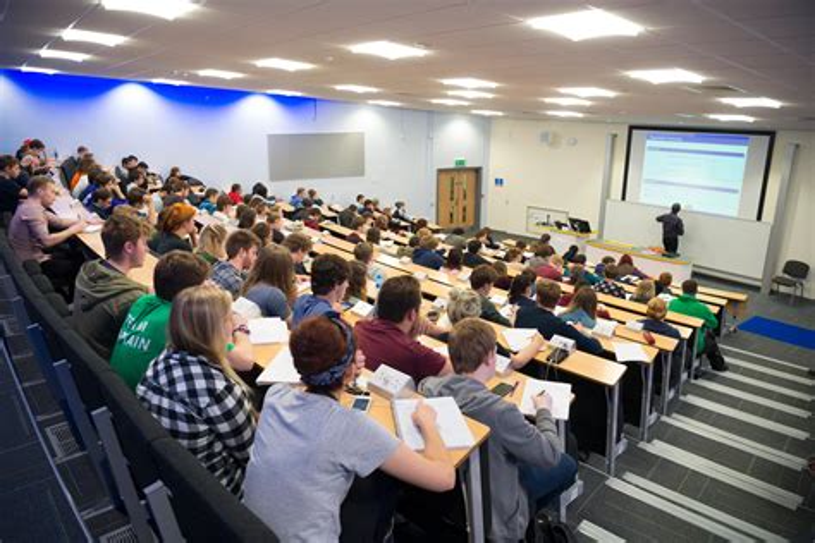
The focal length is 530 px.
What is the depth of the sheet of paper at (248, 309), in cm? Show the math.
Endpoints: (235, 299), (261, 317)
Real span ~ 20.3 cm
Span in pixels = sqrt((261 - 235)**2 + (317 - 299)**2) = 32 px
Depth = focal length * real span / span in pixels = 530 * 20.3 / 32 = 336.2 cm
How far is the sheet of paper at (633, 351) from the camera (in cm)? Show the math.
Endpoints: (614, 352), (647, 353)
Real span ~ 25.9 cm
Span in pixels = sqrt((647 - 614)**2 + (353 - 352)**2) = 33 px
Depth = focal length * real span / span in pixels = 530 * 25.9 / 33 = 416.0 cm
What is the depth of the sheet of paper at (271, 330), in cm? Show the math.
Endpoints: (249, 331), (289, 331)
Real span ~ 22.8 cm
Span in pixels = 289 - 249 = 40 px
Depth = focal length * real span / span in pixels = 530 * 22.8 / 40 = 302.1 cm
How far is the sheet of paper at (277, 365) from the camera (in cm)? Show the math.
Endpoints: (255, 380), (300, 380)
Real span ~ 20.4 cm
Span in pixels = 300 - 255 = 45 px
Depth = focal length * real span / span in pixels = 530 * 20.4 / 45 = 240.3 cm
